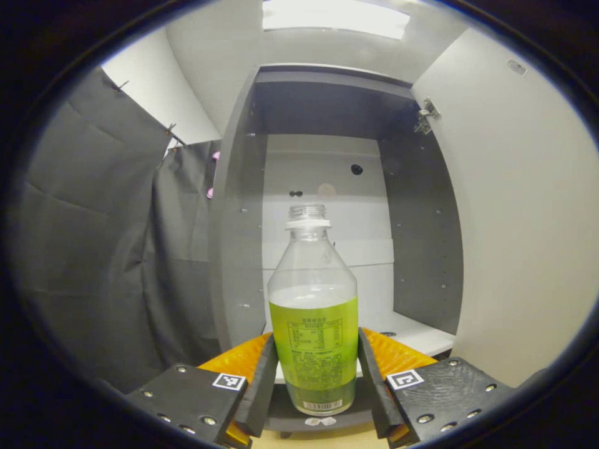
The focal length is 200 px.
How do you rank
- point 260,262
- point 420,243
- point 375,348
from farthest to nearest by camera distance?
1. point 260,262
2. point 420,243
3. point 375,348

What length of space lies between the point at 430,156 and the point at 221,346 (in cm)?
52.6

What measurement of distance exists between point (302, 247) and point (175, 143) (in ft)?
5.210

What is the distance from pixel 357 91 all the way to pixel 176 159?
1123 mm

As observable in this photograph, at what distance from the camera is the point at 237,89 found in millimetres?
1810

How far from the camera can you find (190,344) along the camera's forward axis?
26.43 inches

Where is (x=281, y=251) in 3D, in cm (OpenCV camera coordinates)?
(-4.9, 7.9, 51.8)

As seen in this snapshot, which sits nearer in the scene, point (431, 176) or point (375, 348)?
point (375, 348)

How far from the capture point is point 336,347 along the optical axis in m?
0.097

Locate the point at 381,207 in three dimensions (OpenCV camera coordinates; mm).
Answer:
(244, -59, 556)

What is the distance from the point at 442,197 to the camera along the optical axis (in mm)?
311

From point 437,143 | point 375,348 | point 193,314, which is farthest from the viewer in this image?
point 193,314

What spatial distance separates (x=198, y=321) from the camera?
70.7 cm

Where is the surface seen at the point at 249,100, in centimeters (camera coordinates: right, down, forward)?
(-10.1, -27.0, 30.5)

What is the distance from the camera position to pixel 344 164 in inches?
22.94

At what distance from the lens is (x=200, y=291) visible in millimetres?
757

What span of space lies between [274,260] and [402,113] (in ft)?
1.879

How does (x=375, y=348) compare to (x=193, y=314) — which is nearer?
(x=375, y=348)

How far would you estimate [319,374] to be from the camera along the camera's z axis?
0.093 metres

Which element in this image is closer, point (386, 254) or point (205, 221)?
point (386, 254)

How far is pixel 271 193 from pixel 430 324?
1.819ft

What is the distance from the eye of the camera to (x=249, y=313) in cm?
32.4

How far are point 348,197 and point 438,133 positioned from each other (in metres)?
0.326
